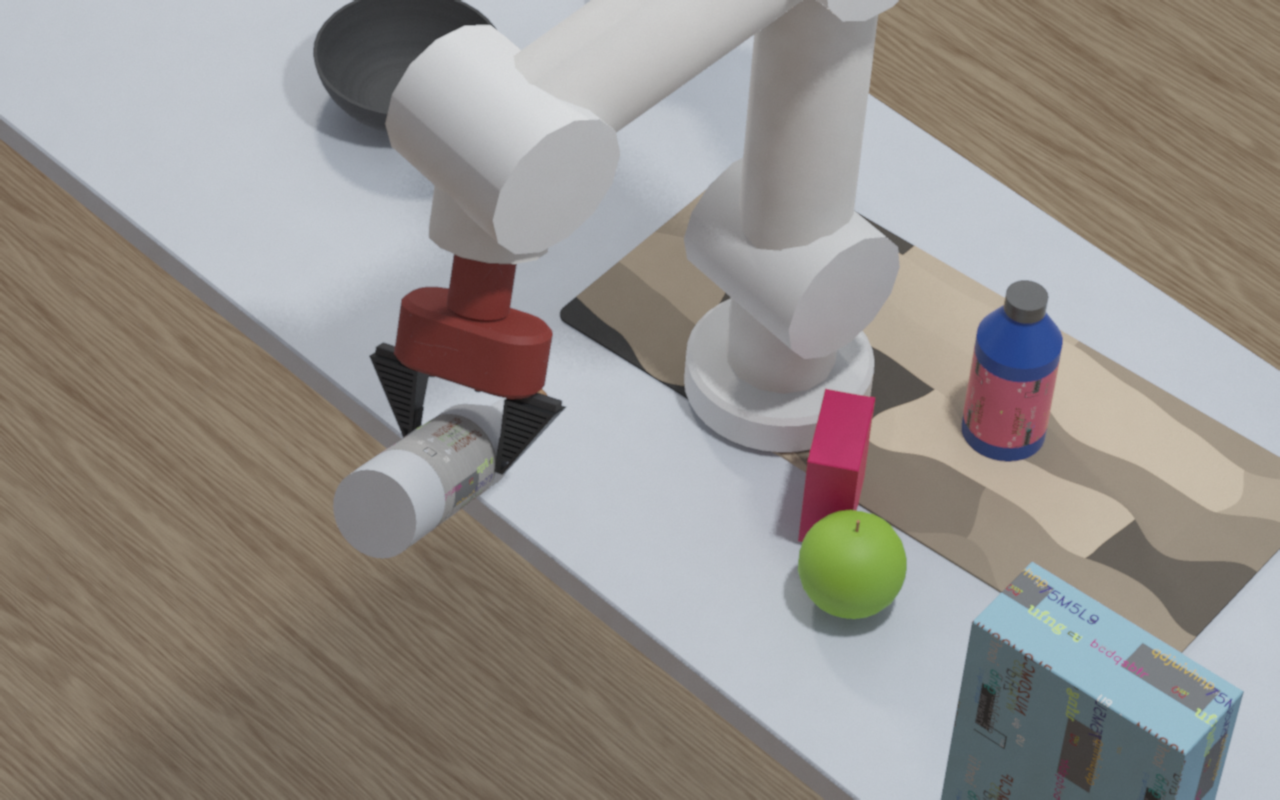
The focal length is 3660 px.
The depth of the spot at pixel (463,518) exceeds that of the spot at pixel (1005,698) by 1.4 m.
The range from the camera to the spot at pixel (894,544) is 2.5 m.
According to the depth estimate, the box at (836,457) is 2.5 m from the camera.
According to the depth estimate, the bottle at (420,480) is 2.3 m from the camera.
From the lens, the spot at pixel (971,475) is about 2.6 m away.
